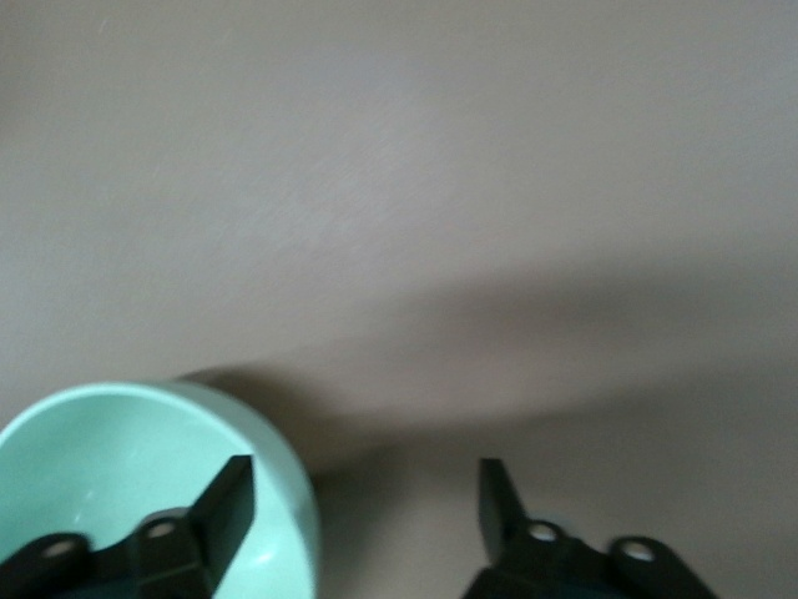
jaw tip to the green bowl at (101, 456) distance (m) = 0.126
